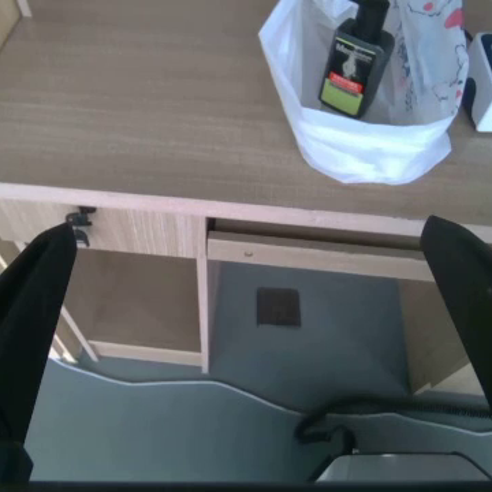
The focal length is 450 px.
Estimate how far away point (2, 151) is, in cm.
49.8
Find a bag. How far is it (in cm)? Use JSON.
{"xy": [386, 148], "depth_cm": 41.8}
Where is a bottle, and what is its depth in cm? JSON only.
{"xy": [361, 49], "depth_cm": 46.6}
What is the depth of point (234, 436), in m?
0.991
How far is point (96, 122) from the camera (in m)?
0.524
